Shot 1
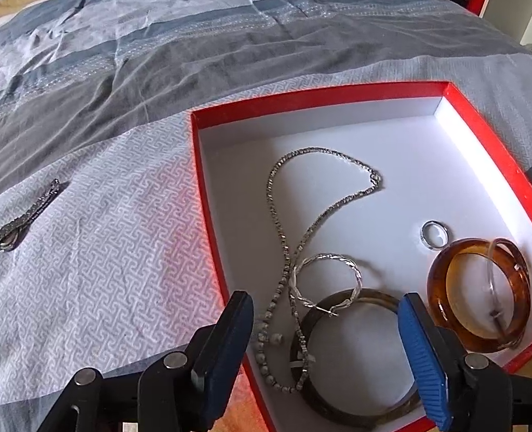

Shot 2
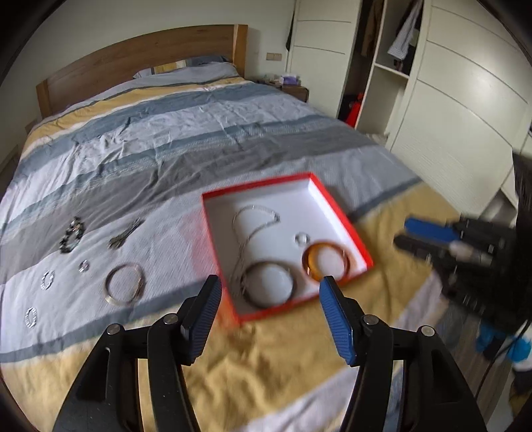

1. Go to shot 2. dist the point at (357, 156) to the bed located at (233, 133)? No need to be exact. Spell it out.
Thirty-seven centimetres.
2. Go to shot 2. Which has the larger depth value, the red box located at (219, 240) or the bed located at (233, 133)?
The bed.
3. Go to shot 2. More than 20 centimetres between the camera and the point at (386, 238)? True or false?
True.
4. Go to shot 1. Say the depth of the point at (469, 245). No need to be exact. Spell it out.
Seventeen centimetres.
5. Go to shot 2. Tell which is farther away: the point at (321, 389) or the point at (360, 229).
The point at (360, 229).
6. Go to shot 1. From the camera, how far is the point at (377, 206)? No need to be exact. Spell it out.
Twenty centimetres.
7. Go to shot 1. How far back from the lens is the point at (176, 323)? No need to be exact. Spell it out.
Sixteen centimetres.
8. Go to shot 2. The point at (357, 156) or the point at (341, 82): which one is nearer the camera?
The point at (357, 156).
